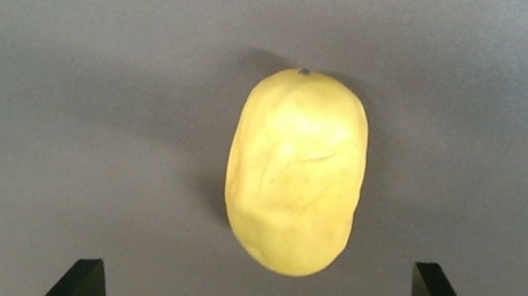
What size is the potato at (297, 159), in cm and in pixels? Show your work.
True size ≈ 8.4 cm
Edge pixels: (273, 271), (317, 73)
Size in the image = √((317 - 273)² + (271 - 73)²) = 203 px
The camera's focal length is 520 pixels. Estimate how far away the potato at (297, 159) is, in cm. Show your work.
Depth = focal length · true size / size in the image = 520 · 8.4 / 203 = 21.5 cm
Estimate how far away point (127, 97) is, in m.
0.245
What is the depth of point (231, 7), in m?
0.235
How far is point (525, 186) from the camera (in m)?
0.254
